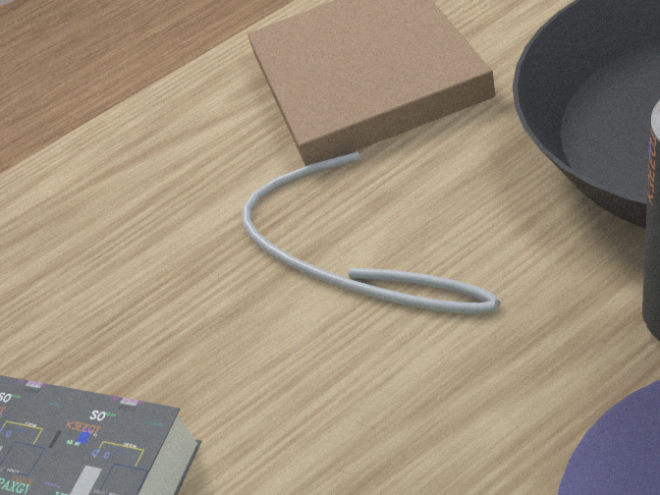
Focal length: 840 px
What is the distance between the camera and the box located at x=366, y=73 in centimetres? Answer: ~60.2 cm
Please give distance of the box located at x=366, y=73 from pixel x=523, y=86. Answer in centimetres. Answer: ~12.6 cm
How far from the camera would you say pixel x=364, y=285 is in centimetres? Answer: ~48.6 cm
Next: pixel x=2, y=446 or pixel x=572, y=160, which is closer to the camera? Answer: pixel x=2, y=446
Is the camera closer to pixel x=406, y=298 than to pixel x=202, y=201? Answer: yes
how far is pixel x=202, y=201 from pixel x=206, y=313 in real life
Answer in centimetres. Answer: ~10.4 cm
